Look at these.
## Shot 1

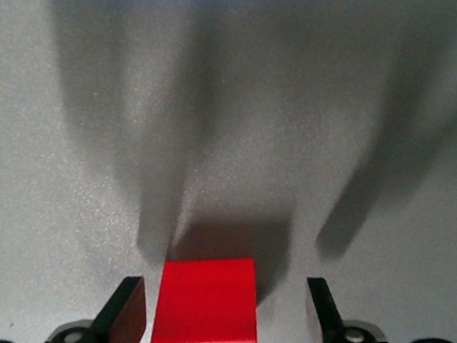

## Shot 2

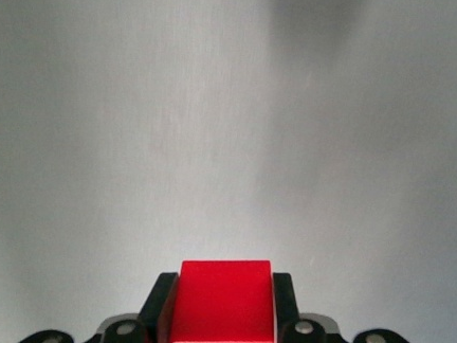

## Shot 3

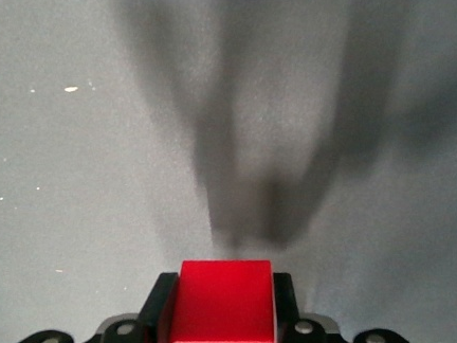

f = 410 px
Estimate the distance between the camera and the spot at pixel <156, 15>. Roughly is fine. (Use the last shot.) 0.12 m
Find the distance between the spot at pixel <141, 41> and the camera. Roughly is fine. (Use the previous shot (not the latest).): 0.23 m
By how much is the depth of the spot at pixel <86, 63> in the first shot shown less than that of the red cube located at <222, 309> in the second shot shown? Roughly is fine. 0.03 m
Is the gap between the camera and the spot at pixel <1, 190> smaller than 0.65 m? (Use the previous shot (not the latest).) Yes
